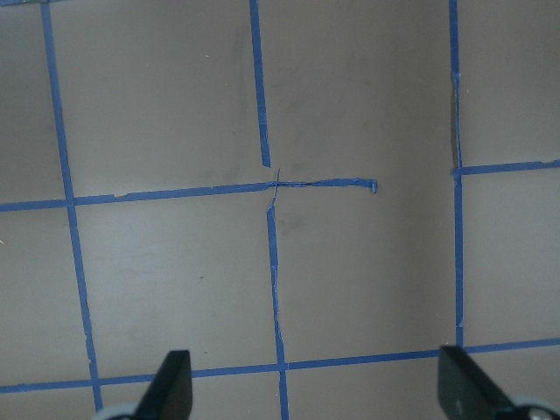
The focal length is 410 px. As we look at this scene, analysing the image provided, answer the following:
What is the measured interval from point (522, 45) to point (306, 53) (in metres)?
0.26

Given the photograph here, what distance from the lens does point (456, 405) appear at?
0.13 metres

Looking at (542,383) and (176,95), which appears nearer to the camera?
(176,95)

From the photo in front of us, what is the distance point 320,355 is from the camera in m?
0.54

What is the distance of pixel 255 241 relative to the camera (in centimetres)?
51.3

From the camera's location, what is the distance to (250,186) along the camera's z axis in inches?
19.83

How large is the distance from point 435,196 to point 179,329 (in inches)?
14.49

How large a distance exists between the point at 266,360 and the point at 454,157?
0.35 metres

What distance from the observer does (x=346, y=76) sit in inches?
19.24

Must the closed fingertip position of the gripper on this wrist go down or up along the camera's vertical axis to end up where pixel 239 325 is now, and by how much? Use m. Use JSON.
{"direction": "down", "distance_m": 0.091}

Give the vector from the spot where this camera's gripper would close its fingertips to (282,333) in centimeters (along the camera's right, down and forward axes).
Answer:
(-1.1, 10.2, 37.0)

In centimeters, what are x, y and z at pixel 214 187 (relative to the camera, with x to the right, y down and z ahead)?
(-8.2, -2.9, 50.3)

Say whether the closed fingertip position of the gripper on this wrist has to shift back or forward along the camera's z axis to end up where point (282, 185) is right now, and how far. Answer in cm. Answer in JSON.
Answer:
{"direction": "forward", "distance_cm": 34.4}

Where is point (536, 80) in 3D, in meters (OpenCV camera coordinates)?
(0.313, -0.161, 0.496)

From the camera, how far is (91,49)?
47.6cm

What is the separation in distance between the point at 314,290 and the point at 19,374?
40.0 centimetres

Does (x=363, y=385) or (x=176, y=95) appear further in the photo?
(x=363, y=385)

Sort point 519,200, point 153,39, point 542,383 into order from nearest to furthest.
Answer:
point 153,39 < point 519,200 < point 542,383

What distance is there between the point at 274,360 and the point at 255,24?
42.1 centimetres

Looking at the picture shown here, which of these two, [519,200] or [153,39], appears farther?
[519,200]

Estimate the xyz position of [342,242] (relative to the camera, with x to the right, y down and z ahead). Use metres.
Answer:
(0.078, 0.040, 0.517)

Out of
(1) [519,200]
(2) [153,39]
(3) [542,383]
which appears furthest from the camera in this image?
(3) [542,383]

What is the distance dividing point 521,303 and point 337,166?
30.5 centimetres

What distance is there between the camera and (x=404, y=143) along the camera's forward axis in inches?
19.76

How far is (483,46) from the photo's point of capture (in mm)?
488

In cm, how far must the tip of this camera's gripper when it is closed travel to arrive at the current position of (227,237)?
36.1

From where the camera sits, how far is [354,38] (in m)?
0.48
